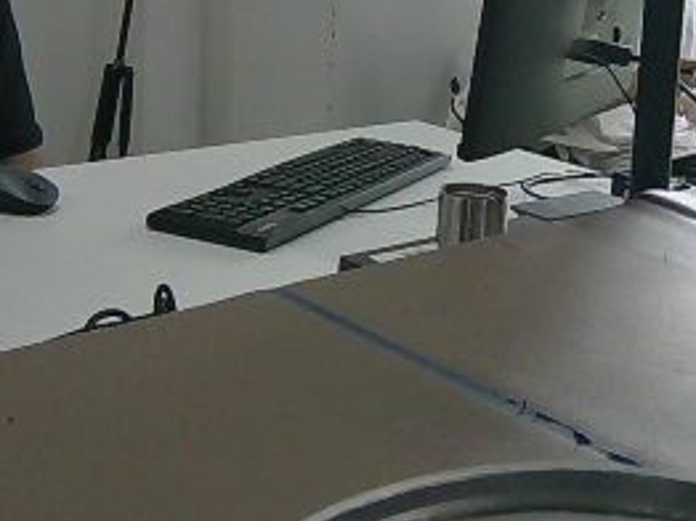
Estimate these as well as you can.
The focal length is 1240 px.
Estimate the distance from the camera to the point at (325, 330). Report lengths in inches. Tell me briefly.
Close to 30.1 inches.
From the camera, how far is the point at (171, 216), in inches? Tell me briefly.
Estimated at 50.5 inches.
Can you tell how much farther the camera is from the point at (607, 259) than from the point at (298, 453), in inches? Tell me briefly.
Approximately 12.4 inches.
